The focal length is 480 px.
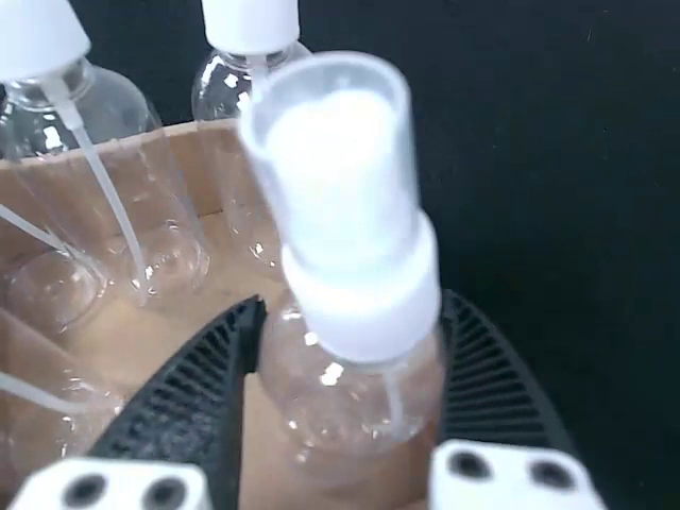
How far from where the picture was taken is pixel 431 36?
0.930 feet

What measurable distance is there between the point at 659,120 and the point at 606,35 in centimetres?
7.0

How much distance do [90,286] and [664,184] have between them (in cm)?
26.9

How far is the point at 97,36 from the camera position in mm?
279

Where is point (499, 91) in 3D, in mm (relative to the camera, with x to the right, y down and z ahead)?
(90, -85, 263)

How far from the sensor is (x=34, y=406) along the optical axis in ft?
0.584

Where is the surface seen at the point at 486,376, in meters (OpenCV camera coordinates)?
(0.031, 0.026, 0.098)

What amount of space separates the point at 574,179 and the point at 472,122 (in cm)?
5.7

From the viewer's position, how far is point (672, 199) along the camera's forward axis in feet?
0.759

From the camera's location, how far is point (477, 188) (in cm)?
23.1

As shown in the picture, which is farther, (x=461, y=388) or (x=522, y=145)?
(x=522, y=145)

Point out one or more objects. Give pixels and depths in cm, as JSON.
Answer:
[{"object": "box floor", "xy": [159, 319], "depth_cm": 19.7}]

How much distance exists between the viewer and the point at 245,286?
20.4 centimetres

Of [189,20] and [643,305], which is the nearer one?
[643,305]

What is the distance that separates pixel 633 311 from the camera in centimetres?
20.3

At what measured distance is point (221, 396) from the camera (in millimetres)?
96

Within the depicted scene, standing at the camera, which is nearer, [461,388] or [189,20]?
[461,388]

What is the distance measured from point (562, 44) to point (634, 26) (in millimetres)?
54
